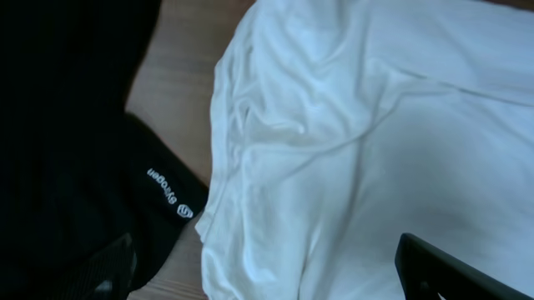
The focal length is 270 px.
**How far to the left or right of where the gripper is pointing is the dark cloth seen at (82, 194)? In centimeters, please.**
20.5 cm to the left.

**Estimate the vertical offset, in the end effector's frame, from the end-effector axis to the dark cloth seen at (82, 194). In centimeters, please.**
10.2 cm down.

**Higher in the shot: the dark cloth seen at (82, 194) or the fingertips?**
The dark cloth seen at (82, 194).

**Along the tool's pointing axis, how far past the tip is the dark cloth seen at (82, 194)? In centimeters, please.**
17.4 cm.

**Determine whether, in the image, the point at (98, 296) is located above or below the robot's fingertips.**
Below.

